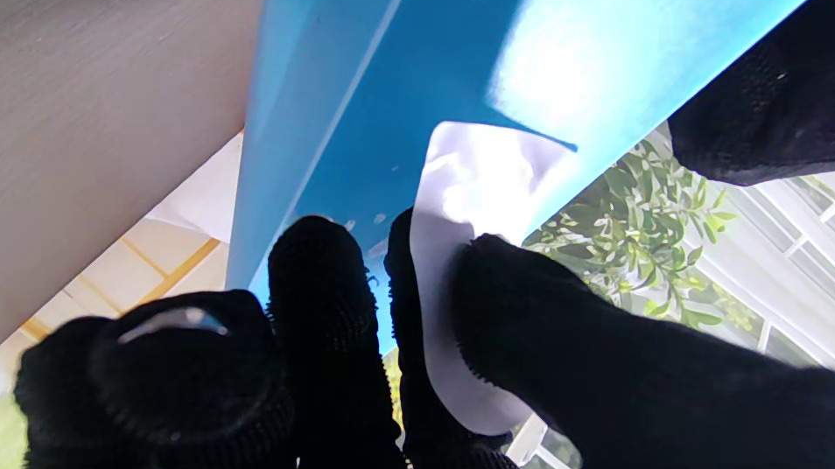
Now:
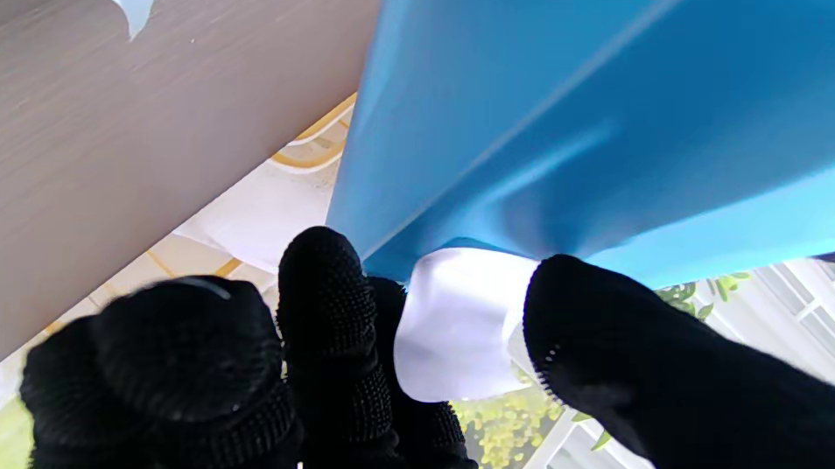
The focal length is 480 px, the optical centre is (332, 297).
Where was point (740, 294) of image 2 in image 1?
[728, 235]
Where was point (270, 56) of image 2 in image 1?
[228, 16]
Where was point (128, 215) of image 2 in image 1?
[94, 199]
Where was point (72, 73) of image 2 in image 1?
[5, 35]
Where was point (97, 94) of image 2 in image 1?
[38, 59]
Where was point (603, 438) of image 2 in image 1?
hidden
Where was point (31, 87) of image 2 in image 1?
out of view
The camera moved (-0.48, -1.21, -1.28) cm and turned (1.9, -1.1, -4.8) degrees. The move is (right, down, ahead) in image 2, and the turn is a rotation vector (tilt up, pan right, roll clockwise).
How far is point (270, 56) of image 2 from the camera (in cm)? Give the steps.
In image 1: (228, 16)
Lens distortion: small
Corrected for the turn = (228, 16) rotated by (-1.9, 1.1, 4.8) degrees = (262, 31)
Disparity in y = 31 - 56 = -25 px
Pixels from centre = 31 - 297 = -266 px
Depth = (focal length * move down - pixels from centre * move ahead) / disparity = (480 * (-1.21) - (-266) * (-1.28)) / (-25) = (-580.8 - 340.48) / (-25) = -921.28 / (-25) = 36.9 cm
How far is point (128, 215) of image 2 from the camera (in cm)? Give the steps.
In image 1: (94, 199)
Lens distortion: small
Corrected for the turn = (94, 199) rotated by (-1.9, 1.1, 4.8) degrees = (115, 197)
Disparity in y = 197 - 215 = -18 px
Pixels from centre = 197 - 297 = -100 px
Depth = (focal length * move down - pixels from centre * move ahead) / disparity = (480 * (-1.21) - (-100) * (-1.28)) / (-18) = (-580.8 - 128) / (-18) = -708.8 / (-18) = 39.4 cm
